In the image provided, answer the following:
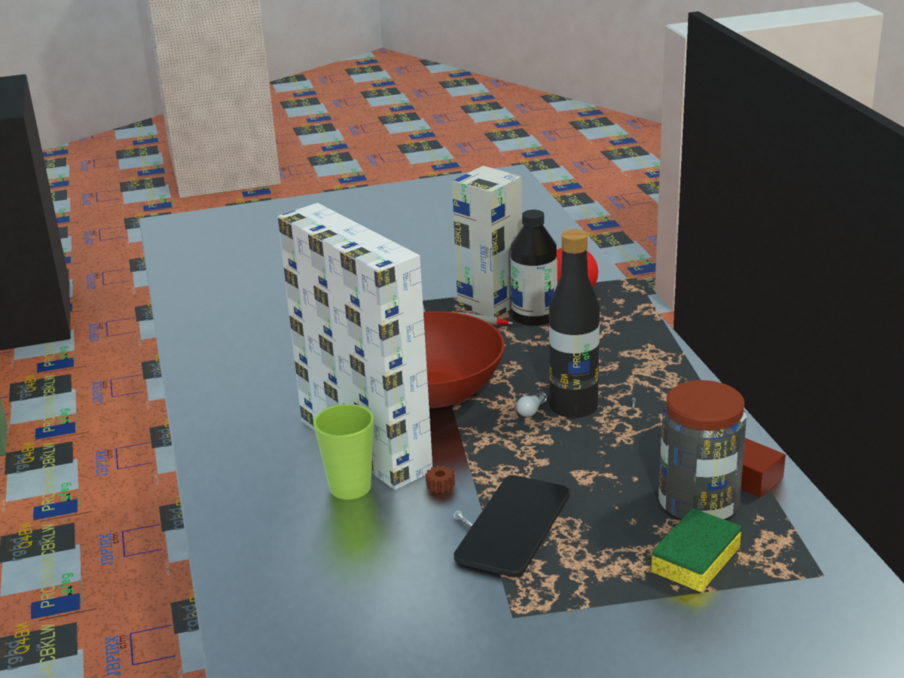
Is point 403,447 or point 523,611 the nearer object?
point 523,611

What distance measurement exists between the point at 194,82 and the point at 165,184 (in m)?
0.440

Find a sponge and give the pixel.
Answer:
(696, 549)

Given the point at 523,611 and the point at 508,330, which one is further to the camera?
the point at 508,330

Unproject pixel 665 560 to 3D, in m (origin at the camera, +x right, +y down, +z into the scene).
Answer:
(0.213, 0.221, 1.282)

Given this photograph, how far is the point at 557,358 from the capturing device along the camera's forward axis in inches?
60.28

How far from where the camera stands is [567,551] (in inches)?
52.65

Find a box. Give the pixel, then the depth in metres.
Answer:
[485, 238], 1.740 metres

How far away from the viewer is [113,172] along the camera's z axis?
4.527 metres

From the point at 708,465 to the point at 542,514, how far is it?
7.31 inches

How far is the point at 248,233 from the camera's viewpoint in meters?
2.088

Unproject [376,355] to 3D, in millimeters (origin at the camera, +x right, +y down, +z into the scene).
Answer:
(-81, 17, 1374)

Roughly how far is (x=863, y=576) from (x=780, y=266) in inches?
34.94

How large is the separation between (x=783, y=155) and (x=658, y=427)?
68.0cm

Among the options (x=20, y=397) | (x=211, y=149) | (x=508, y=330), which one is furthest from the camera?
(x=211, y=149)

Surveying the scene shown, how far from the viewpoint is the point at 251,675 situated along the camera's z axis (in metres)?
1.198

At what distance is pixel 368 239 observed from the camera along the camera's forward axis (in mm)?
1381

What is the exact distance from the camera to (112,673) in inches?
91.37

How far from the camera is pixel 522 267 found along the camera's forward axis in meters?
1.733
